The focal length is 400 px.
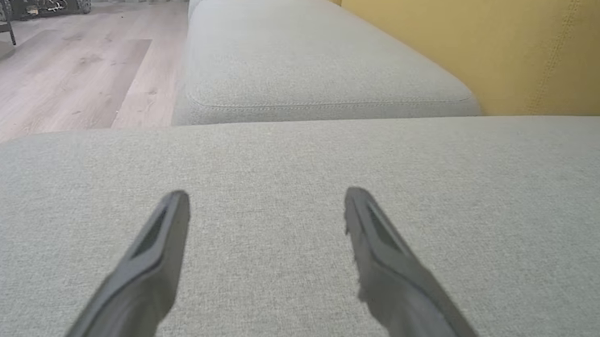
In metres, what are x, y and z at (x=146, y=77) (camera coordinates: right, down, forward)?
(-0.688, -0.408, 1.704)

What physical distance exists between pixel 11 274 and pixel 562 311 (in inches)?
14.61

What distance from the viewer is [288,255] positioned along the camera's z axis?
0.934ft

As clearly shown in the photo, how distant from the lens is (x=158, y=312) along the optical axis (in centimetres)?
7.8

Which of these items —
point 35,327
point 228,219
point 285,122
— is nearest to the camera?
point 35,327

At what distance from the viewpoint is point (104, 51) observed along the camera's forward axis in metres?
2.014

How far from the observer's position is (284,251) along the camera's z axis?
28.9cm

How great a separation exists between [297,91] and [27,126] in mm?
1070

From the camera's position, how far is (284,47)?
0.817 m

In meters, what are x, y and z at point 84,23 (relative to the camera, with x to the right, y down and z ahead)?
(-1.489, -1.005, 2.571)

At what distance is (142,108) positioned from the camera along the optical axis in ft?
4.638

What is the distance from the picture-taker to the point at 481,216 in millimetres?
336

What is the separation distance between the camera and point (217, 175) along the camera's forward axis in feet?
1.212

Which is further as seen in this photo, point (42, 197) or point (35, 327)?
point (42, 197)

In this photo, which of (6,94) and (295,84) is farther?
(6,94)

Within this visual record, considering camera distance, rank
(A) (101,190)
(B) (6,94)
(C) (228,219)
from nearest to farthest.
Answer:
1. (C) (228,219)
2. (A) (101,190)
3. (B) (6,94)

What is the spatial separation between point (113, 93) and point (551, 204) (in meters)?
1.547

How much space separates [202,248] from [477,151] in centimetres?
31.1

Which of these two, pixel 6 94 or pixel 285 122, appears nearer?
pixel 285 122

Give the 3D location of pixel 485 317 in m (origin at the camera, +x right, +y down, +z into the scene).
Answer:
(0.116, 0.094, 0.256)

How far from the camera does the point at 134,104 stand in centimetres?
144.8

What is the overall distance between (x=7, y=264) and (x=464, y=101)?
0.720m

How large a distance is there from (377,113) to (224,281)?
1.647 feet
